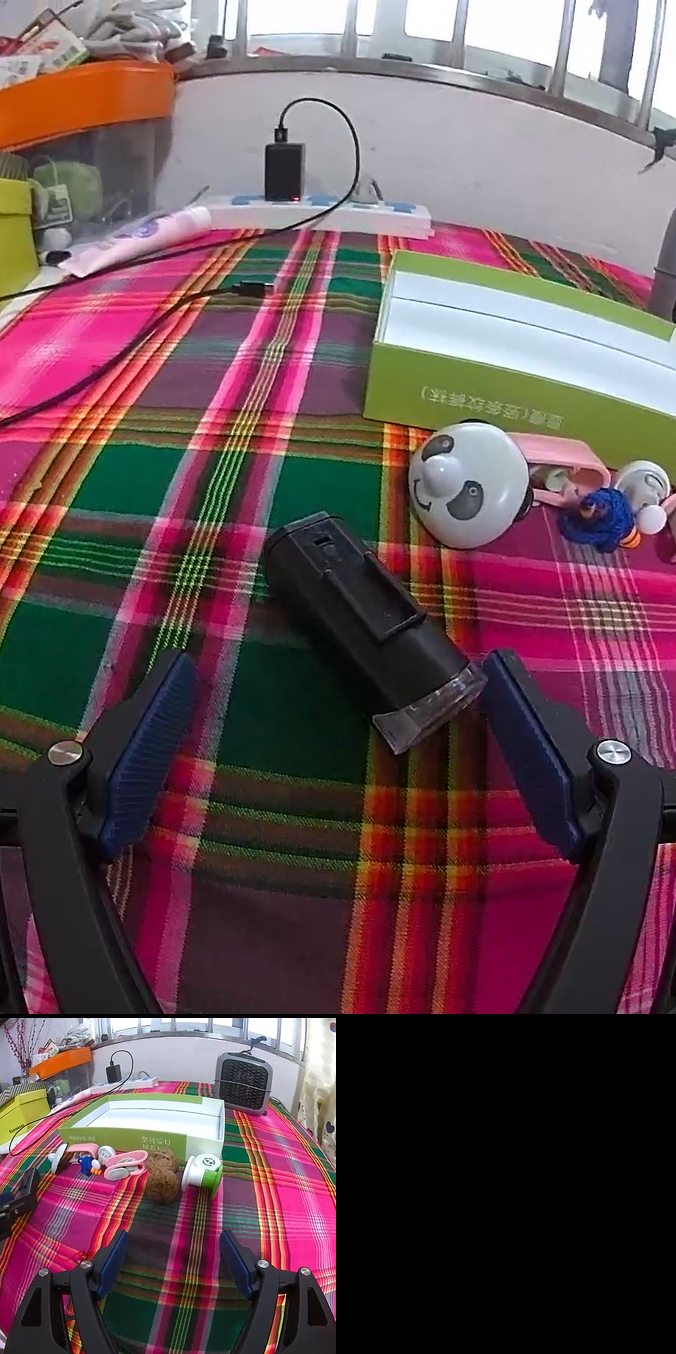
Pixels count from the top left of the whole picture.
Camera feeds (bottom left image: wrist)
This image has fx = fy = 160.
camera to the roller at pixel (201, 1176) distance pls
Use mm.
133 mm
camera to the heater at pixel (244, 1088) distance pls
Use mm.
239 mm
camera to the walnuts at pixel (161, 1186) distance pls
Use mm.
128 mm
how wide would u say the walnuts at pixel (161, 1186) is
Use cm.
2.4 cm
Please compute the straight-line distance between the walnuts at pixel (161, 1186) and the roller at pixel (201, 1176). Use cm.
3.5 cm
